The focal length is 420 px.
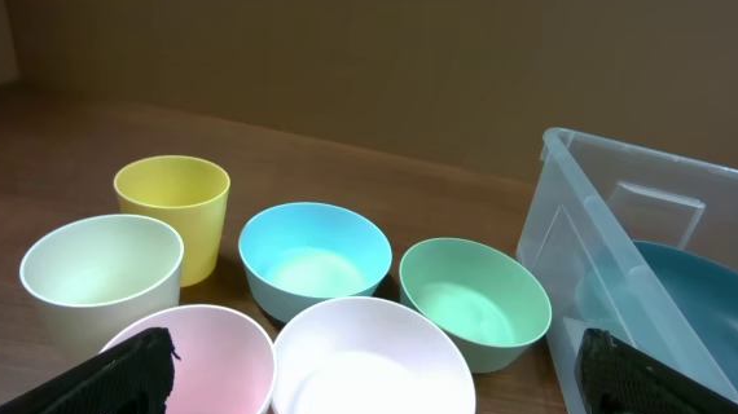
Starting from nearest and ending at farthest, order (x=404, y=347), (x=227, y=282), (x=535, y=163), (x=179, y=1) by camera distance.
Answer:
(x=404, y=347) < (x=227, y=282) < (x=179, y=1) < (x=535, y=163)

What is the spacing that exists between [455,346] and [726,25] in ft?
1.802

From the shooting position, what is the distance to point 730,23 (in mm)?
498

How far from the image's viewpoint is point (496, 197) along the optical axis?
56.3cm

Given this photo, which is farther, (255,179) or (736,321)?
(255,179)

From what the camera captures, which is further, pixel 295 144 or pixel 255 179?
pixel 295 144

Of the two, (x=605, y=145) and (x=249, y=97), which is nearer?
(x=605, y=145)

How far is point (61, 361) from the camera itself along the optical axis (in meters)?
0.261

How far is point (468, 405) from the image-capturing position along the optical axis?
23.5 cm

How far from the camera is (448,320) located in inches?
13.73

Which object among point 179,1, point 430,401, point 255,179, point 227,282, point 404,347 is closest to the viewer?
point 430,401

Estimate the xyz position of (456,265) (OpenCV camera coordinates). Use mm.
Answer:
(79, 53, 379)

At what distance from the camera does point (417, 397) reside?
0.888 feet

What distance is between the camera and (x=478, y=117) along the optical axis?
0.587m

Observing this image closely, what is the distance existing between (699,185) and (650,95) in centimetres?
19.1

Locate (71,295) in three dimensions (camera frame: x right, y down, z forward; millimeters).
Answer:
(-172, 52, 246)

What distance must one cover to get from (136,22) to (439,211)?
479 mm

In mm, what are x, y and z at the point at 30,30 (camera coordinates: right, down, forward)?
(-472, -246, 587)

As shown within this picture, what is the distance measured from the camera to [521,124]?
586mm

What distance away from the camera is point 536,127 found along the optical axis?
0.586m

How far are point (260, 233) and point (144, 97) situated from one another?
1.337 ft

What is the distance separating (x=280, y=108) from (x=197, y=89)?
122 millimetres

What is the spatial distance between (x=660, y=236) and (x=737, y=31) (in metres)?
0.293
